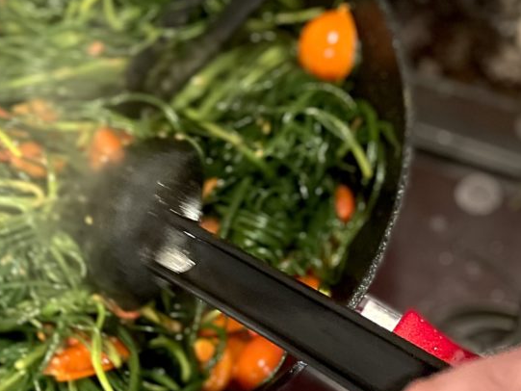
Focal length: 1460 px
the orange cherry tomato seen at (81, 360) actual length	3.2 cm
